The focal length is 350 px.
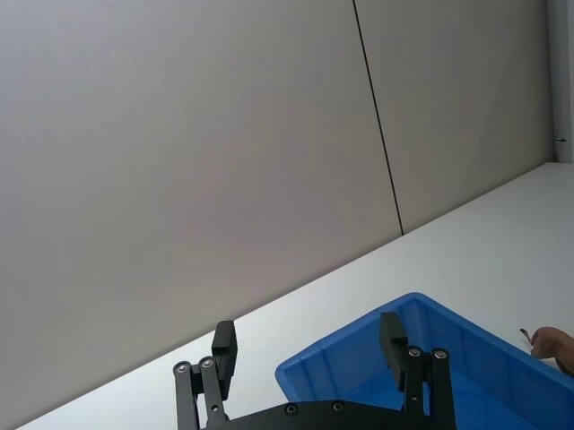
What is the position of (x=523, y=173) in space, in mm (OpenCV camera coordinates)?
(514, -80, 767)

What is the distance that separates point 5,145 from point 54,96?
81 millimetres

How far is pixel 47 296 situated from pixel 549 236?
0.717 m

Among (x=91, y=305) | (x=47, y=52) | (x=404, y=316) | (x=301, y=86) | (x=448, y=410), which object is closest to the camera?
(x=448, y=410)

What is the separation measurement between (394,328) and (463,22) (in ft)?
2.197

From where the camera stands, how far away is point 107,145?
46.1cm

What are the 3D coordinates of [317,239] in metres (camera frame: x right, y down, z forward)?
(0.051, 0.051, 0.610)

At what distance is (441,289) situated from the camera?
0.488m

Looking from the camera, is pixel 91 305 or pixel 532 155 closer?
pixel 91 305

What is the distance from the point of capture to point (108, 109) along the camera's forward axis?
1.492ft

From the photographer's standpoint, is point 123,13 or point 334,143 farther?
point 334,143

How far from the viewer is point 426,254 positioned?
0.581 m

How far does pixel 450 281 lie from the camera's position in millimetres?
499

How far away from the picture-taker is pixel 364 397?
36.0 cm

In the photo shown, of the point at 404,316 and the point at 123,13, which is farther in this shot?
the point at 123,13

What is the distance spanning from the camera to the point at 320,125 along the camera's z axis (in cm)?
57.4

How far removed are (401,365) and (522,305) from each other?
0.350 meters

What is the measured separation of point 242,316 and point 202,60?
15.31 inches

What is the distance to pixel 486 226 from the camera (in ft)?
2.007

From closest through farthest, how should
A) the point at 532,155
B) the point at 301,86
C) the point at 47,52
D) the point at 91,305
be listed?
the point at 47,52 < the point at 91,305 < the point at 301,86 < the point at 532,155

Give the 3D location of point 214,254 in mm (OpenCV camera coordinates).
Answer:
(-113, 69, 540)

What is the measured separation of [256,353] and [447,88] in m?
0.569

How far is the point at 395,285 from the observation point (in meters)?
0.530
